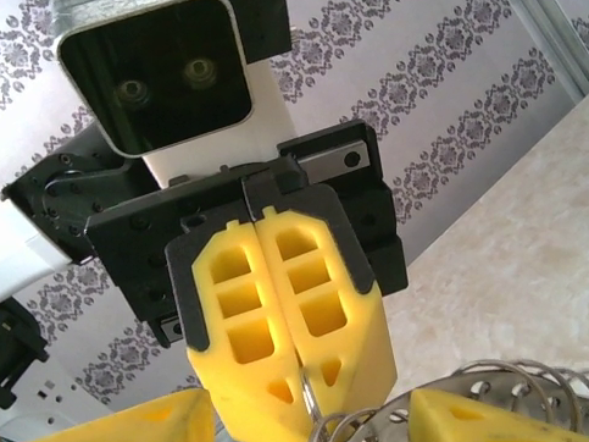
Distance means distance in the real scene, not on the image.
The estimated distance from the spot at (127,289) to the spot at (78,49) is 8.1 cm.
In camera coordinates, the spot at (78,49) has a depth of 11.3 cm.
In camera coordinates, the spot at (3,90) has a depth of 65.9 cm.
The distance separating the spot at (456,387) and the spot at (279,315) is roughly 4.6 cm.
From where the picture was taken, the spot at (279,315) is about 11.9 cm away.
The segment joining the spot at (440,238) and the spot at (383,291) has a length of 59.5 cm.
